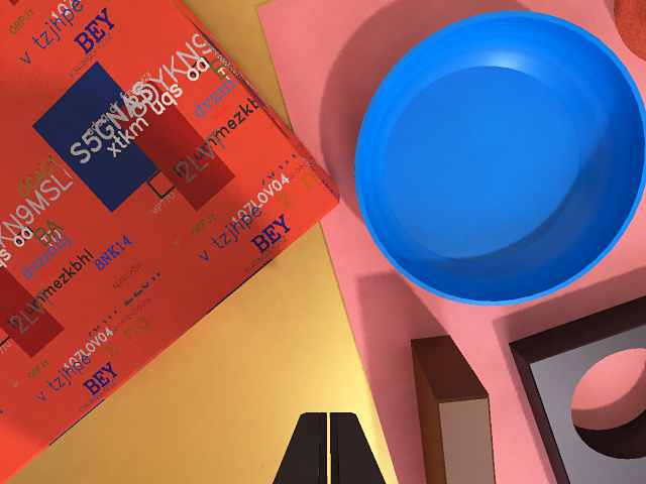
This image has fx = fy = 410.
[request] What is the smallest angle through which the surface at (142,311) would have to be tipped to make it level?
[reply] Roughly 0°
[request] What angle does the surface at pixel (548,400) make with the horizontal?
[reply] Roughly 1°
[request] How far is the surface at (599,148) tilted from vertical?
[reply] Roughly 45°
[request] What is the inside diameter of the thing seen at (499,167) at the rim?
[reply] Roughly 9.0 centimeters
